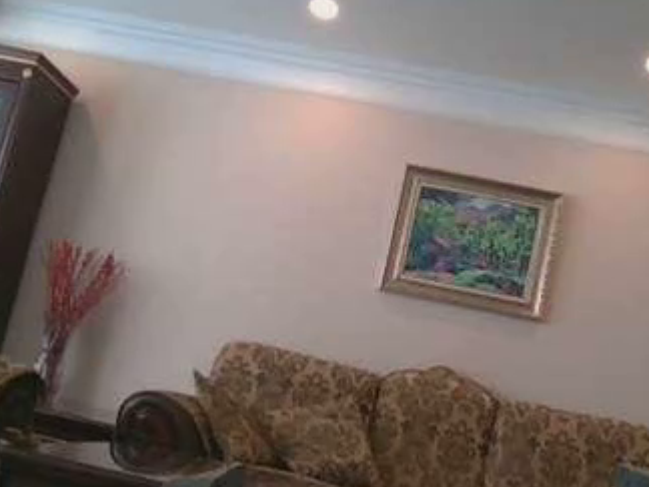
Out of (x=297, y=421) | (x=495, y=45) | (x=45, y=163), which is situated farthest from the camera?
(x=45, y=163)

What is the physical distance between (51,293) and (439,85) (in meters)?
2.149

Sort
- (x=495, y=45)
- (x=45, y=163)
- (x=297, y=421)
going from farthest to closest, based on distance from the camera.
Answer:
(x=45, y=163) → (x=495, y=45) → (x=297, y=421)

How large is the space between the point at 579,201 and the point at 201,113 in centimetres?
196.8

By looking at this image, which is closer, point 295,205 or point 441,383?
point 441,383

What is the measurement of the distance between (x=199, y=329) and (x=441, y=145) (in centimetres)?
150.6

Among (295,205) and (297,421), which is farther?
(295,205)

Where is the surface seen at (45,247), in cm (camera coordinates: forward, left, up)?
(408.6, 139.9, -2.7)

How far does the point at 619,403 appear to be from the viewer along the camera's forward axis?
351.8 centimetres

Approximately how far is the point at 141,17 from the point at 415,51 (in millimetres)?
1468

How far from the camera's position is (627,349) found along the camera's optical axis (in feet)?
11.731

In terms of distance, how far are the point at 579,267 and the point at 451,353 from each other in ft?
2.459

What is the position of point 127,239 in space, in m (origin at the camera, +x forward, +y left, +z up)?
(4.035, 0.979, 0.014)

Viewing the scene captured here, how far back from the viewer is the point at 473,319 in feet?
12.172

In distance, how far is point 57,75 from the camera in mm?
4025

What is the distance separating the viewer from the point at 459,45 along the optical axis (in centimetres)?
370.5

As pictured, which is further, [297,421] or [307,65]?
[307,65]

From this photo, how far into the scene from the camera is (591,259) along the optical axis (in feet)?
12.149

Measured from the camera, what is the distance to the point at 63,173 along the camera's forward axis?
416.6 centimetres

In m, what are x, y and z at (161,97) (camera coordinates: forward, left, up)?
(4.204, 0.834, 0.750)

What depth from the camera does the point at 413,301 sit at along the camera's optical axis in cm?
377.1

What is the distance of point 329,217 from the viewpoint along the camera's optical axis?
3.928 meters

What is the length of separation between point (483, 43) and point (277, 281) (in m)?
1.491
